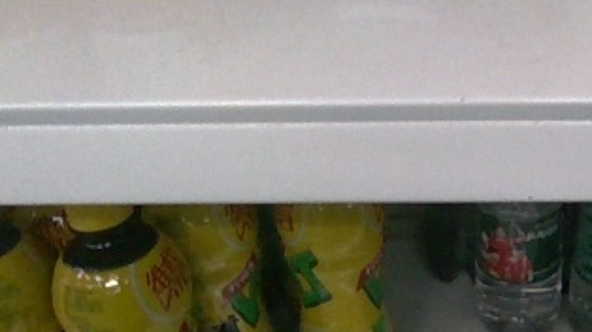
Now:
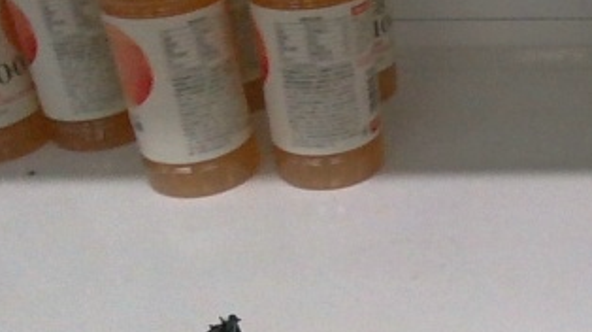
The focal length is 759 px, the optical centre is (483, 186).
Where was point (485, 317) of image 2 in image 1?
[250, 80]
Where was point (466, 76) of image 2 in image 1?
out of view
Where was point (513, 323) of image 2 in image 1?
[282, 84]
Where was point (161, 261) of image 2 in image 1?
out of view
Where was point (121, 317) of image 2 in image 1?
out of view
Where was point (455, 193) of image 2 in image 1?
out of view
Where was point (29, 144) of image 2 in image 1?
out of view
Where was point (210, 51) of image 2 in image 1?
out of view
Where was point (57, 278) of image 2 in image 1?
out of view
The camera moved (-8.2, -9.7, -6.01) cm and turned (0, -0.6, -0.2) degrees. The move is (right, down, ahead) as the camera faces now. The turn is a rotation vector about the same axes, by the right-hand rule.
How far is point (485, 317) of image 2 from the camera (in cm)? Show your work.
Match in image 1: (250, 80)
Lens distortion: small
Corrected for the turn = (250, 80) rotated by (0, 0.6, 0.2) degrees = (259, 80)
Disparity in y = 80 - 317 = -237 px
Pixels from centre = 80 - 186 = -106 px
Depth = (focal length * move down - pixels from centre * move ahead) / disparity = (759 * (-9.7) - (-106) * (-6.01)) / (-237) = (-7362.3 - 637.06) / (-237) = -7999.36 / (-237) = 33.8 cm
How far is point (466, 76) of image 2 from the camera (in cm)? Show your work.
Match in image 1: out of view, so can't triangulate
Depth by eye ~ 55.6 cm
